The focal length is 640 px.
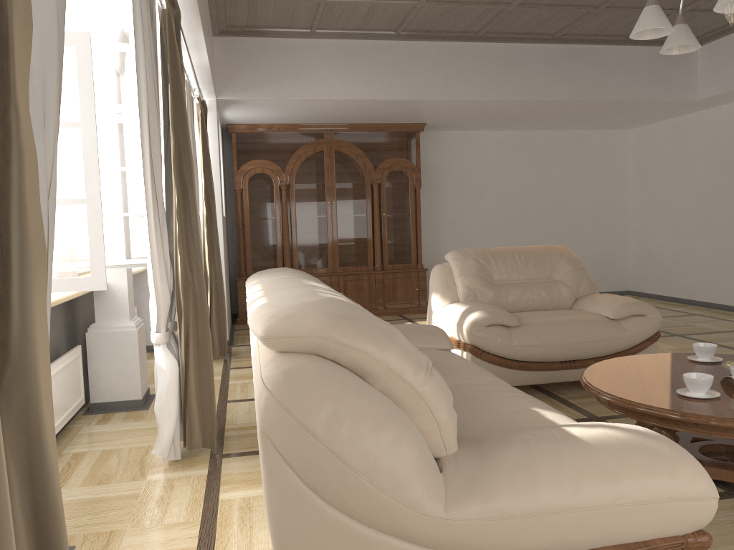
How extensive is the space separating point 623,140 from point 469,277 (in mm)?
5629

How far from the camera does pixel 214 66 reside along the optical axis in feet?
19.0

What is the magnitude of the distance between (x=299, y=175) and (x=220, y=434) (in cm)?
452

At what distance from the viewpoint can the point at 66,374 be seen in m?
3.42

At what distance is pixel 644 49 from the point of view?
21.7ft

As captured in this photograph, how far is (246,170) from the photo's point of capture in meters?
7.31

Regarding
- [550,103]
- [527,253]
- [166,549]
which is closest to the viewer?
[166,549]

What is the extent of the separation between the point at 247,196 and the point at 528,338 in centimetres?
442

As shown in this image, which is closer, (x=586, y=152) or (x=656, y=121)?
(x=656, y=121)

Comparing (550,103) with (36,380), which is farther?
(550,103)

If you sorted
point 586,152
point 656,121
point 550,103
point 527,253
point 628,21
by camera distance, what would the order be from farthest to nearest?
point 586,152
point 656,121
point 550,103
point 628,21
point 527,253

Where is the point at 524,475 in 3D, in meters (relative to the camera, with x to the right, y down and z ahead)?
(0.34, 0.43, 1.38)

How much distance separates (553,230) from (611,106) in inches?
85.1

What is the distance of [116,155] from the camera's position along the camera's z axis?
3.86 metres

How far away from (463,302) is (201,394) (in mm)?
1837

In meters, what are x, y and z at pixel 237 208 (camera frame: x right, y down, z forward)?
(-1.49, -0.76, 7.31)

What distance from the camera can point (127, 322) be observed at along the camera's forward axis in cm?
392

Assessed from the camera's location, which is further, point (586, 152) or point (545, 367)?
point (586, 152)

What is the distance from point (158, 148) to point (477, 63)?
14.4 feet

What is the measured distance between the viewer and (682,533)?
1.43 meters

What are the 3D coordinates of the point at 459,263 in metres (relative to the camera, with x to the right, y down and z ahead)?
(0.65, -0.08, 4.43)

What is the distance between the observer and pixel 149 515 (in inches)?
95.7

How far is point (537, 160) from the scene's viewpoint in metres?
8.58
